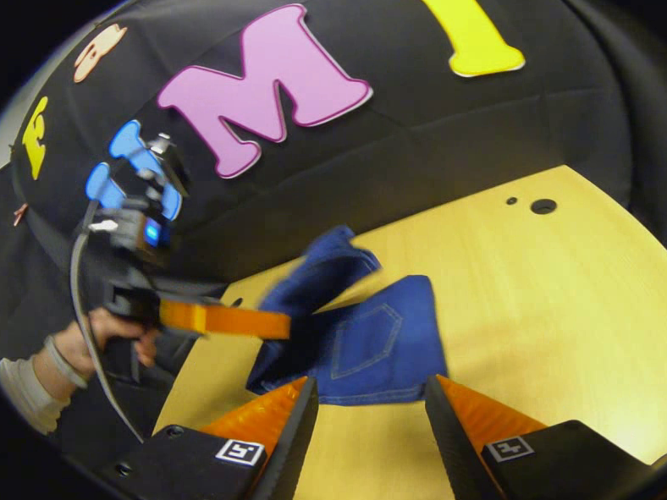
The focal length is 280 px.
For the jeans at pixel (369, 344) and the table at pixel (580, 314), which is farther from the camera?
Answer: the jeans
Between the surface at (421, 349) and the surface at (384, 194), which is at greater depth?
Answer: the surface at (384, 194)
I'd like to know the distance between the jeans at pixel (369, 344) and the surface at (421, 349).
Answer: ~87 millimetres
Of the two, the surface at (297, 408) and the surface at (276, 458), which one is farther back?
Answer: the surface at (297, 408)
